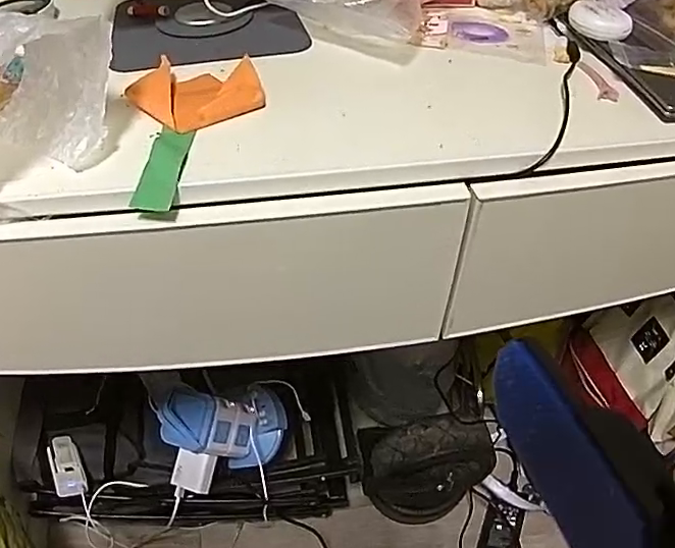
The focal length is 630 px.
**Question:** What's farther from the viewpoint: the spot at pixel x=509, y=403 or the spot at pixel x=39, y=219?
**Answer:** spot at pixel x=39, y=219

**Question:** camera to the spot at pixel x=294, y=497 distance pls
Give it in centimeters. A rough figure will do. Number only.
**Answer:** 95

**Question:** Give an estimate of the distance between the spot at pixel x=483, y=95 and the spot at pixel x=39, y=219. Give it in centimeters. A rough figure will do. Number only.
**Answer:** 39

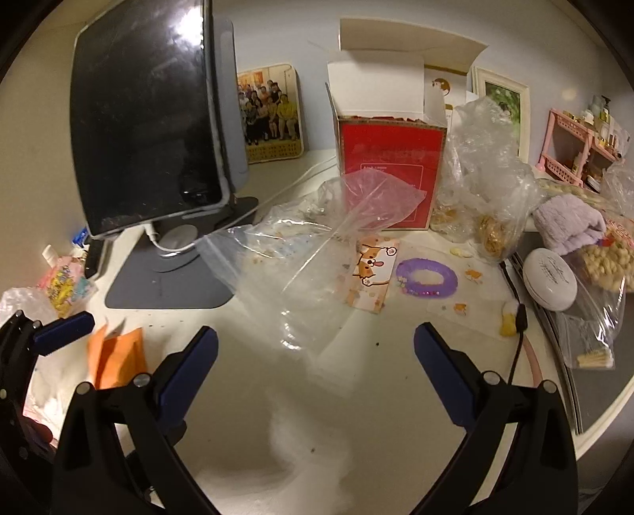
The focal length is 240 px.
**Question:** What's farther from the viewpoint: the spot at pixel x=201, y=279 or the spot at pixel x=324, y=168?
**Answer:** spot at pixel x=324, y=168

**Question:** camera to the spot at pixel x=457, y=100 distance pls
Give it in centimeters. A rough figure will do. Number only.
**Answer:** 19

**Question:** Give an estimate of the distance between the spot at pixel x=187, y=135 and the spot at pixel x=201, y=279. Give it in centimeters. A rough figure will do. Number only.
**Answer:** 15

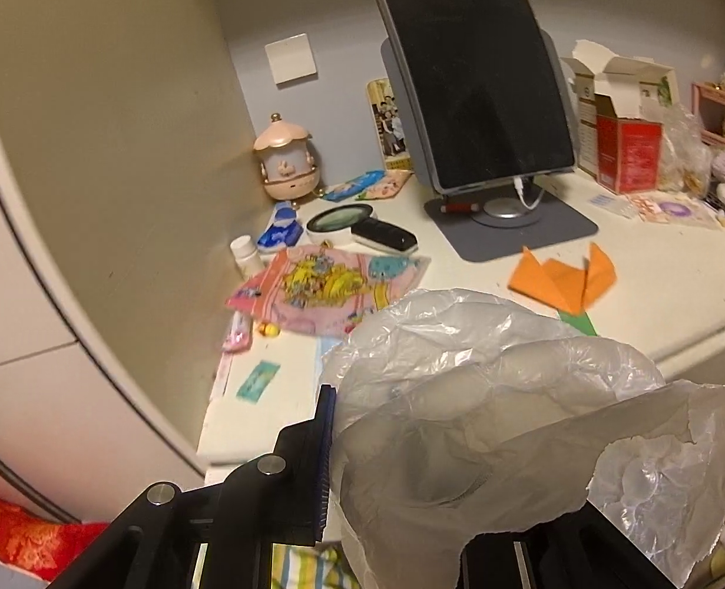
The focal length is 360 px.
**Question:** What's farther from the viewpoint: the spot at pixel x=270, y=399 or the spot at pixel x=255, y=116?
**Answer:** spot at pixel x=255, y=116

**Question:** camera to the spot at pixel x=433, y=25 distance pls
Give it in centimeters. A rough figure will do. Number only.
**Answer:** 35

**Question:** Give an estimate of the distance between the spot at pixel x=358, y=19 and the spot at pixel x=560, y=224. Give it in centimeters. A rough figure will do. Number only.
**Answer:** 53

